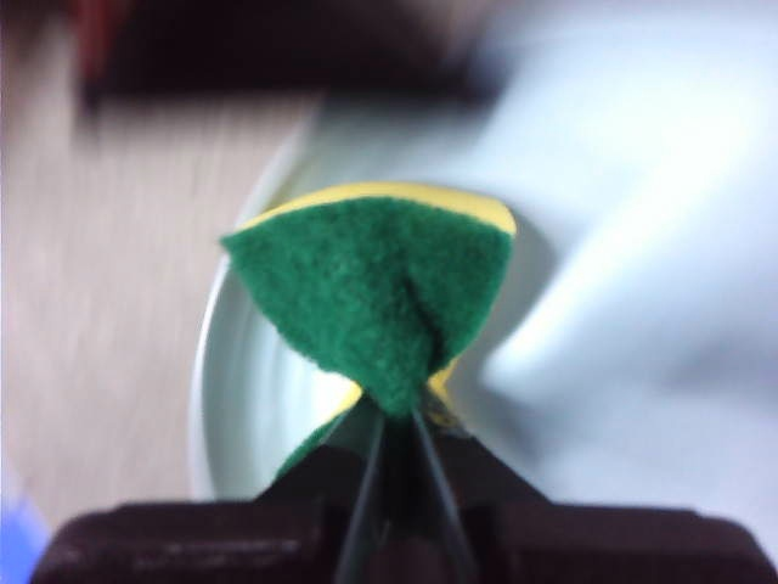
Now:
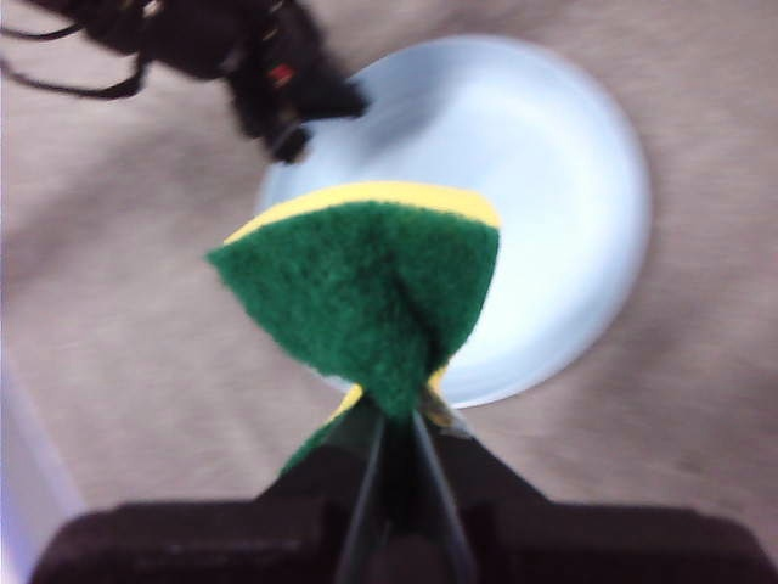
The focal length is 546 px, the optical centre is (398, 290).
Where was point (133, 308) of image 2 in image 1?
[53, 227]
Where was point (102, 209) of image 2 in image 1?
[12, 86]
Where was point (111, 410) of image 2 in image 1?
[28, 365]
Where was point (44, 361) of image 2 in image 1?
out of view
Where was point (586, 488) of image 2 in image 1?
hidden
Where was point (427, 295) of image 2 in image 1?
moved
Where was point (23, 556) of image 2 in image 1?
out of view
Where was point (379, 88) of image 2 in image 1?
out of view
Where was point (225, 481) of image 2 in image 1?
[179, 469]
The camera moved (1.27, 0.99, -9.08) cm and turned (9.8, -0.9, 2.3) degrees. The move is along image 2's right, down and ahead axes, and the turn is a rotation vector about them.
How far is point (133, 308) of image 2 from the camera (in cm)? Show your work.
Same point in image 1: (53, 227)
Lens distortion: small
Corrected for the turn = (53, 227) rotated by (-9.8, 0.9, -2.3) degrees = (66, 334)
Parallax in x = 66 - 133 = -67 px
Pixels from centre = 66 - 398 = -332 px
Depth = (focal length · move right - pixels from centre · move ahead) / parallax = (546 · 1.27 - (-332) · (-9.08)) / (-67) = (693.42 - 3014.56) / (-67) = -2321.14 / (-67) = 34.6 cm
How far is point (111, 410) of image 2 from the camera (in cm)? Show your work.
Same point in image 1: (28, 365)
Lens distortion: small
Corrected for the turn = (28, 365) rotated by (-9.8, 0.9, -2.3) degrees = (31, 477)
Parallax in x = 31 - 111 = -80 px
Pixels from centre = 31 - 398 = -367 px
Depth = (focal length · move right - pixels from centre · move ahead) / parallax = (546 · 1.27 - (-367) · (-9.08)) / (-80) = (693.42 - 3332.36) / (-80) = -2638.94 / (-80) = 33.0 cm
